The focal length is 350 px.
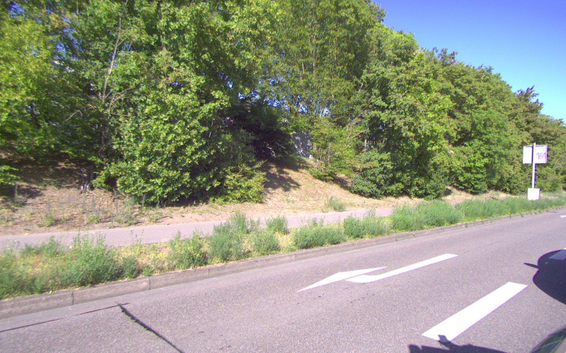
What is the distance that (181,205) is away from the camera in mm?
11007

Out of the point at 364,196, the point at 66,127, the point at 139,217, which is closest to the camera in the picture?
the point at 139,217

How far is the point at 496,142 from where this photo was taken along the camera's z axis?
92.9 ft

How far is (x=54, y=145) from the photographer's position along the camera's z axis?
9.52 meters

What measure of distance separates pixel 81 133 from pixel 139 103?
186 centimetres

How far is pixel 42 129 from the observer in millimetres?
9612

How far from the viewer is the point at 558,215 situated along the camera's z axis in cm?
1897

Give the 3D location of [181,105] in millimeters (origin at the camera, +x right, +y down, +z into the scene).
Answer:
(-2889, -1929, 9757)

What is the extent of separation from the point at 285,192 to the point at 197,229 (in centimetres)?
741

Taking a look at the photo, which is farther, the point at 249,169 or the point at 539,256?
the point at 249,169

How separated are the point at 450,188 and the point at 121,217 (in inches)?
1003

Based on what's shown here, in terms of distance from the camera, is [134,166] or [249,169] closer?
[134,166]

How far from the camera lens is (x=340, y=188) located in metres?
18.4

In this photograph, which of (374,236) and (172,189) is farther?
(172,189)

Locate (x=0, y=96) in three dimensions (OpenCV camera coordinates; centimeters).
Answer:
(-629, -171, 735)

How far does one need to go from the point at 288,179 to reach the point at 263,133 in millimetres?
2504

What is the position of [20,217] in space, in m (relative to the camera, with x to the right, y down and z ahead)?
(-6.15, 0.92, 7.75)

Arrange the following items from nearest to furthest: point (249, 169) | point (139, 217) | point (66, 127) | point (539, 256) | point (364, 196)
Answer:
1. point (539, 256)
2. point (139, 217)
3. point (66, 127)
4. point (249, 169)
5. point (364, 196)

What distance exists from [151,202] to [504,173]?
36.1 metres

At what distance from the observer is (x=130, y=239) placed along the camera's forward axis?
7.06 m

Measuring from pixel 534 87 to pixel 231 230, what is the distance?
4463 cm

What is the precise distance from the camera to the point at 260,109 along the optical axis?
16302 mm

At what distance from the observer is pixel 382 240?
930 centimetres
